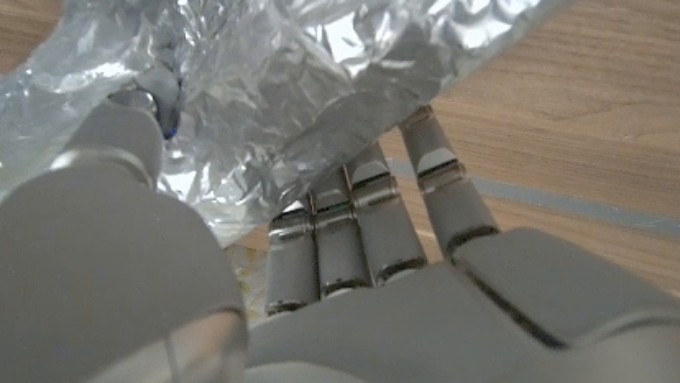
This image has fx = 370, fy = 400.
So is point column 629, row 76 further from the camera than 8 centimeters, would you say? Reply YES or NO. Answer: YES.
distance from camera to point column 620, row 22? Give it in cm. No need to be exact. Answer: Roughly 18 centimeters.
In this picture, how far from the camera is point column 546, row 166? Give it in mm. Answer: Looks like 266 millimeters.
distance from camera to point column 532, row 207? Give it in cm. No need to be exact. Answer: Approximately 31 centimeters.
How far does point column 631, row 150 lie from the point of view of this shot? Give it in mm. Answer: The depth is 241 millimeters.
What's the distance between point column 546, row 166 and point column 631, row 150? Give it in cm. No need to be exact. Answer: My estimate is 4 centimeters.
